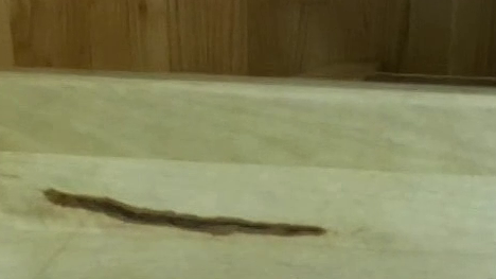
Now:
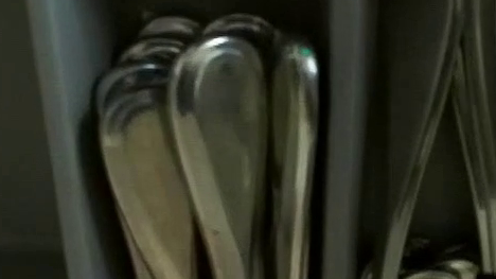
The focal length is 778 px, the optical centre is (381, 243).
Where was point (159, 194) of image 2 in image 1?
out of view
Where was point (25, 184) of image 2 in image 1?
out of view
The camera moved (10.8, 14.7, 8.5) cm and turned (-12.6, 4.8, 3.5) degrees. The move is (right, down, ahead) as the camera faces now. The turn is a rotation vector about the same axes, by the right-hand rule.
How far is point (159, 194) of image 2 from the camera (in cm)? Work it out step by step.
In image 1: out of view, so can't triangulate
Depth by eye ≈ 18.8 cm
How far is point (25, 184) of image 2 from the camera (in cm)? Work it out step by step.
In image 1: out of view, so can't triangulate
Depth by eye ≈ 22.6 cm
